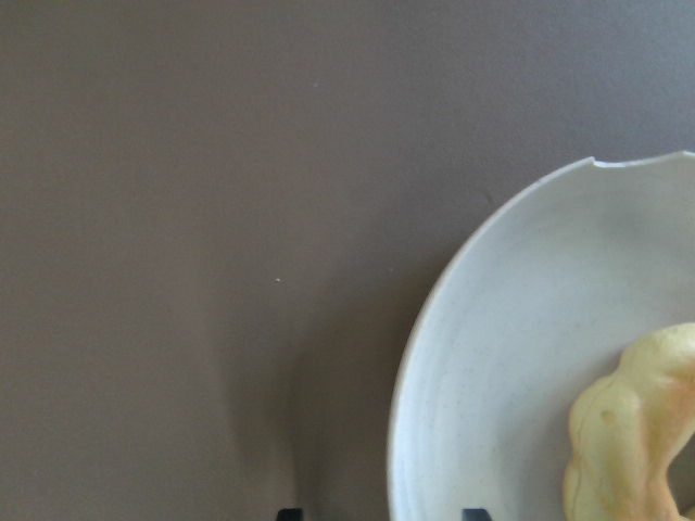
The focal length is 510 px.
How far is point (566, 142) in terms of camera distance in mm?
193

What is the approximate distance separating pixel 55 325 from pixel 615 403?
17.3 centimetres

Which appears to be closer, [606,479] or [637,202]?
[606,479]

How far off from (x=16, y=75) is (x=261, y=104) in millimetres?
71

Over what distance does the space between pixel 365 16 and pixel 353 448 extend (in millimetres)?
147

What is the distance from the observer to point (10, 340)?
0.472ft

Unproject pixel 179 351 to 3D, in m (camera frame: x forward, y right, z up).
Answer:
(0.155, -0.052, -0.027)

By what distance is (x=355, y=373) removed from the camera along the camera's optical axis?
16.8 centimetres

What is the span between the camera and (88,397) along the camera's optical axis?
0.148m

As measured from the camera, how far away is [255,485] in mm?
158

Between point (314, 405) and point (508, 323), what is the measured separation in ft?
0.242

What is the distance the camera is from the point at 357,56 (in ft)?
0.571

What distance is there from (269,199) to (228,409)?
6.8 centimetres

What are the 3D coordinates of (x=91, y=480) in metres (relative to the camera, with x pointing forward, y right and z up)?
(0.147, -0.075, -0.063)

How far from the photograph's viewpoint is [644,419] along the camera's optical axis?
0.158 metres

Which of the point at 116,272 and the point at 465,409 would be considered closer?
the point at 116,272

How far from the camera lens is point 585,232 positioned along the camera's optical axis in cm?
18.6

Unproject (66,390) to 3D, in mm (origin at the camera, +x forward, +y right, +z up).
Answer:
(147, -82, -37)

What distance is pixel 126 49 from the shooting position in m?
0.156

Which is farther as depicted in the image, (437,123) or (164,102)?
(437,123)

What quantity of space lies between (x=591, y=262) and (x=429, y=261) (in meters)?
0.063
